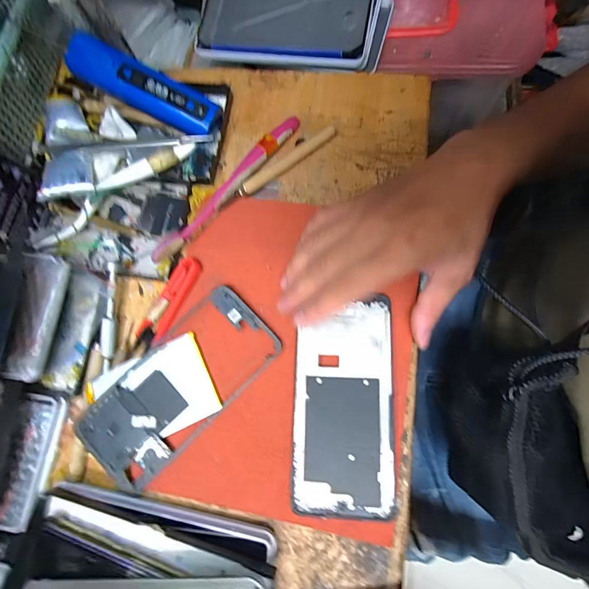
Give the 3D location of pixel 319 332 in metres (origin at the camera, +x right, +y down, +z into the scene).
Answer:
(0.021, 0.031, 0.281)

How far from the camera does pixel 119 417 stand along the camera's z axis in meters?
0.272

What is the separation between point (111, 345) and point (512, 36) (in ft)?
1.626

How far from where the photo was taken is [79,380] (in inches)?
11.60

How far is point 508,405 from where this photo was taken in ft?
0.853

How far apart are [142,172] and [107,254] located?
82 millimetres

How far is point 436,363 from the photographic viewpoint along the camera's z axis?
0.431 metres

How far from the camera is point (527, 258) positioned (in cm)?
34.8

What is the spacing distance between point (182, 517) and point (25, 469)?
0.427 feet

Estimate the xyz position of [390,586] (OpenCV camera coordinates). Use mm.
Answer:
(68, 205, 244)

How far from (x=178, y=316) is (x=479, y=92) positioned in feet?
1.420

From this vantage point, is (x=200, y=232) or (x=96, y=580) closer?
(x=96, y=580)

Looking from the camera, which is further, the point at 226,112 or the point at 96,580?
the point at 226,112

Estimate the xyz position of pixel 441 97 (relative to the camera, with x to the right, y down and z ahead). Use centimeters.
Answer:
(18.0, -24.1, 42.6)

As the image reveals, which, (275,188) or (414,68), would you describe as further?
(414,68)

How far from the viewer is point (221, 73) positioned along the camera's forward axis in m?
0.359

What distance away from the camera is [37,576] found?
229 millimetres

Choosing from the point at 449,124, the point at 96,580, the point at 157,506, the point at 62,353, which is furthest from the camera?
the point at 449,124

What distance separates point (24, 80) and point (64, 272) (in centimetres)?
20.3

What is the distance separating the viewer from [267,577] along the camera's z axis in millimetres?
227

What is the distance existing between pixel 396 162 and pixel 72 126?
0.305 metres

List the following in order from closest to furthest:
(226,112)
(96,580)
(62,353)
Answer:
(96,580) → (62,353) → (226,112)

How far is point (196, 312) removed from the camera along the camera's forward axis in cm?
29.6
